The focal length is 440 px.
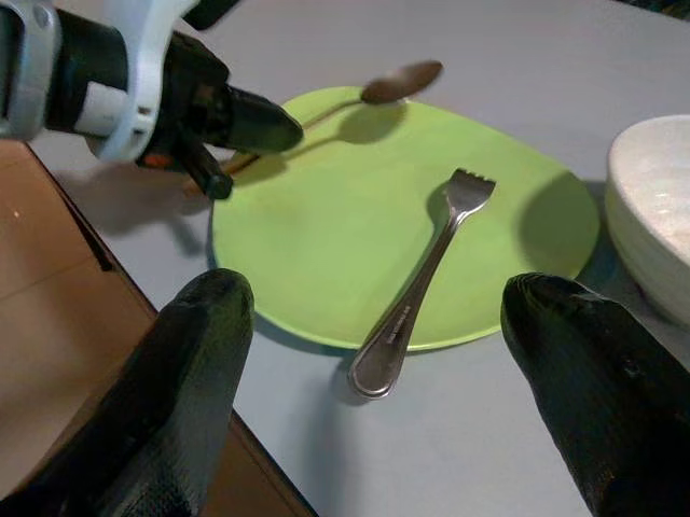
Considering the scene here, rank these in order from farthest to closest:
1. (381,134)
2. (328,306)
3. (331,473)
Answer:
(381,134), (328,306), (331,473)

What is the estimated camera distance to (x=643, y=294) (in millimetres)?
212

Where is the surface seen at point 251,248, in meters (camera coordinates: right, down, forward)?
(-0.047, -0.002, 0.226)

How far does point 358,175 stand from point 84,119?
15.4cm

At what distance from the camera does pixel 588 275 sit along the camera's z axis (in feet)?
0.734

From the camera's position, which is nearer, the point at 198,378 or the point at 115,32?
the point at 198,378

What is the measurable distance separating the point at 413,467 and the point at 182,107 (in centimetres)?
18.0

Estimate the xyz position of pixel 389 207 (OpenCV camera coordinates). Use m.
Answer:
(0.027, -0.027, 0.260)

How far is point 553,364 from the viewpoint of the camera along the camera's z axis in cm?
8.0

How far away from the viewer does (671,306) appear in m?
0.184

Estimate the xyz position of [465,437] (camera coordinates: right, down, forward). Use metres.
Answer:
(0.048, 0.073, 0.171)

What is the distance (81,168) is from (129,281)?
100mm

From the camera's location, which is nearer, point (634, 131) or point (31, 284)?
point (634, 131)

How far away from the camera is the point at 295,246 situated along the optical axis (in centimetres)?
23.2

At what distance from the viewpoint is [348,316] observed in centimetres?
20.1

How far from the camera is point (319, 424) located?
17.5 cm

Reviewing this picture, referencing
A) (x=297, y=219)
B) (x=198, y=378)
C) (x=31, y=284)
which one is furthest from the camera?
(x=31, y=284)

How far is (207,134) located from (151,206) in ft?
0.227

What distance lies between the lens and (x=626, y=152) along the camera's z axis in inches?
8.83

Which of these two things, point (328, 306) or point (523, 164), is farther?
point (523, 164)

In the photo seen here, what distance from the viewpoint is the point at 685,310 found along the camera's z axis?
0.176m

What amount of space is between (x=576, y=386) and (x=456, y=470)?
0.358 ft

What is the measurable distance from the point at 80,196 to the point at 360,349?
195mm
